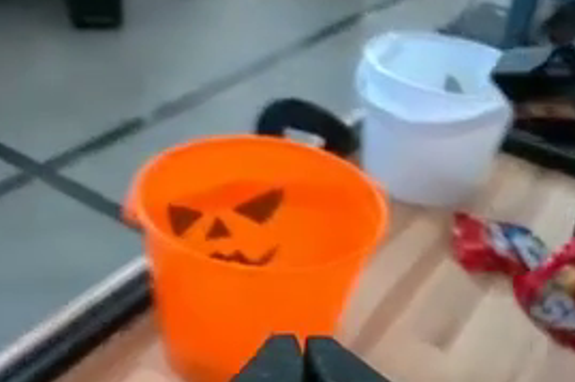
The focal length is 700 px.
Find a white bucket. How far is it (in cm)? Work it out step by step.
Pixel: (437, 126)
Endpoints: (364, 119), (509, 119)
Size in the image = 509 - 364 = 145 px
True size: about 12.1 cm
Distance from the camera = focal length * true size / size in the image = 700 * 12.1 / 145 = 58.4 cm
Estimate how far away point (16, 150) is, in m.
2.37
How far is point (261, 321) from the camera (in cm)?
37.9
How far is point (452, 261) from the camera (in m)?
0.56
